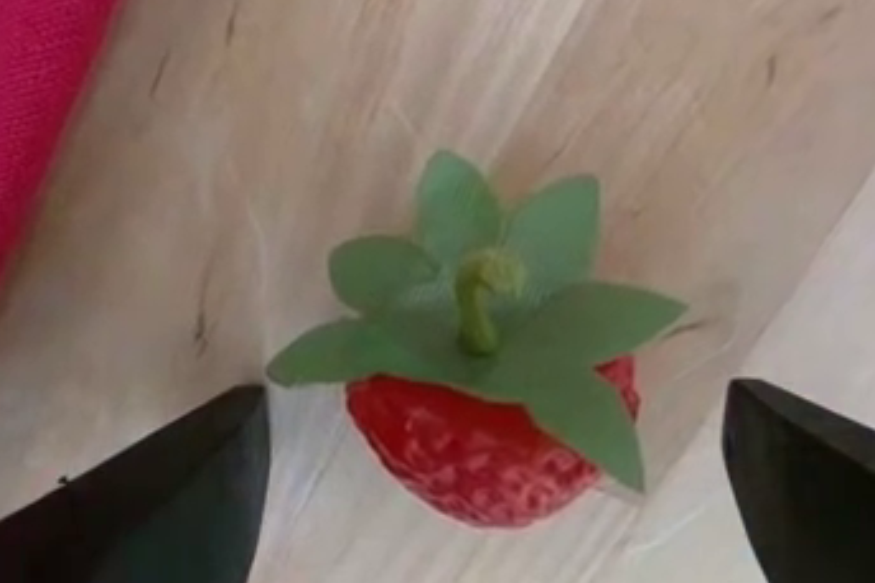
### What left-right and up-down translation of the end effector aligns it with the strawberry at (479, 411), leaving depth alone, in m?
0.004 left, 0.015 up

